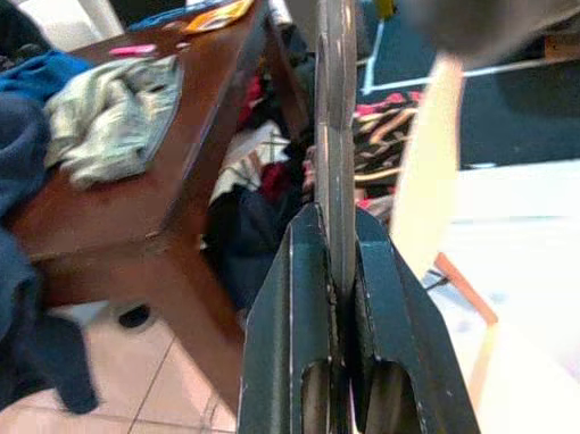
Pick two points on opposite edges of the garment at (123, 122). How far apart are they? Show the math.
Actual size ≈ 12.5 cm
Endpoints: (51, 124), (170, 121)
Apparent size = sqrt((170 - 51)^2 + (124 - 121)^2) = 119 px
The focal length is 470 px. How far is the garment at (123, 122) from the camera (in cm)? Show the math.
Distance = focal length * actual size / apparent size = 470 * 12.5 / 119 = 49.4 cm
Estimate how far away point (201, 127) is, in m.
0.443
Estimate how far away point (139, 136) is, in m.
0.457
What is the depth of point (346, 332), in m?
0.076
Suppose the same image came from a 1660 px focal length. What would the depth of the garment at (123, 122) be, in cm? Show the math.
Distance = focal length * actual size / apparent size = 1660 * 12.5 / 119 = 174.4 cm
